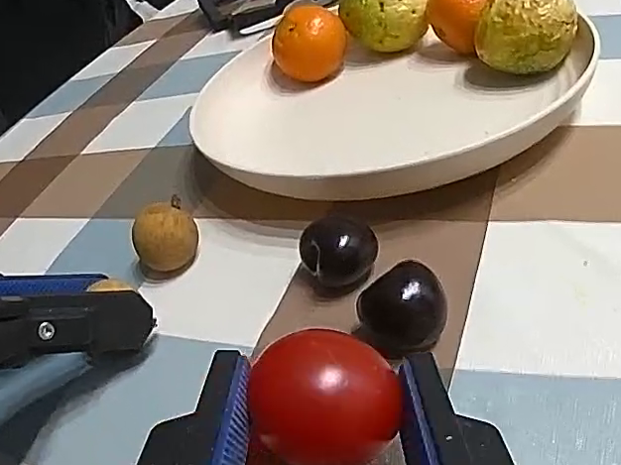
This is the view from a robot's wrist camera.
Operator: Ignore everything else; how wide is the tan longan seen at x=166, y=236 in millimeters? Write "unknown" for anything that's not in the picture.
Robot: approximately 28 mm
